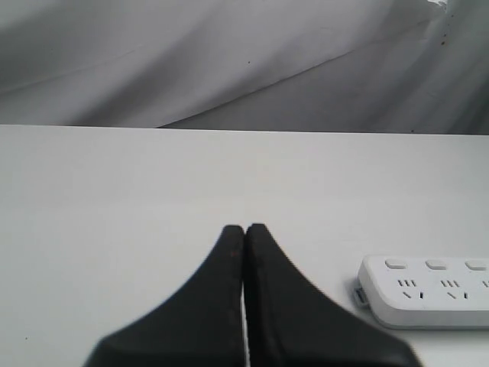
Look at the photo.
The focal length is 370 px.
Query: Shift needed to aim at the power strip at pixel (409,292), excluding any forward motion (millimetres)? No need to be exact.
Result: 146 millimeters right, 150 millimeters down.
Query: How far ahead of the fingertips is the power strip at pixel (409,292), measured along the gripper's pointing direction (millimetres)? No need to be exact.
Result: 175 millimeters.
